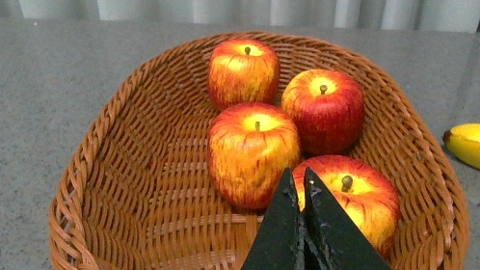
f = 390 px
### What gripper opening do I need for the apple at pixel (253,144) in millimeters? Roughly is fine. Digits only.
64

